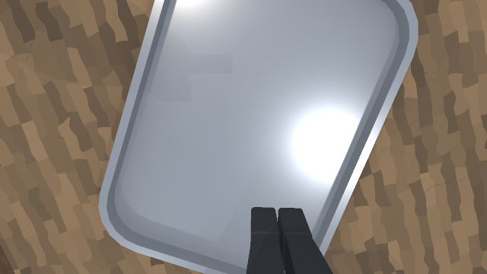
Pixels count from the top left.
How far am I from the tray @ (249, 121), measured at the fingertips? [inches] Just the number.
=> 5.6
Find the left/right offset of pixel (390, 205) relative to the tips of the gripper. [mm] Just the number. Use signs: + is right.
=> 110
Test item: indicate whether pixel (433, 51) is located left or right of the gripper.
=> right
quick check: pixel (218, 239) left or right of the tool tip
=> left
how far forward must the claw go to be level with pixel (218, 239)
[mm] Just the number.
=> 141
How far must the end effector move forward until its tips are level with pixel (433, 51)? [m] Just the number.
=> 0.148
